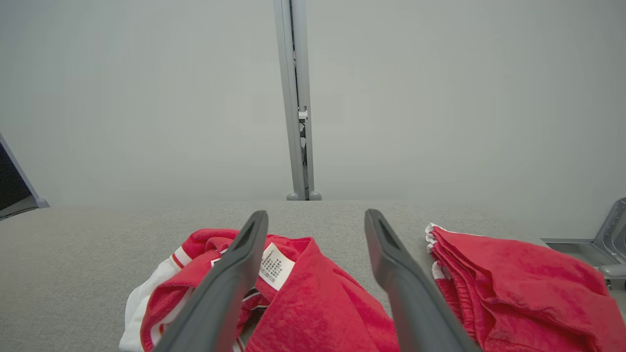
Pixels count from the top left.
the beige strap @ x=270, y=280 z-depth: not found
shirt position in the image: x=313, y=302
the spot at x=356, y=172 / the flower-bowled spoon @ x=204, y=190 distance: flower-bowled spoon not found
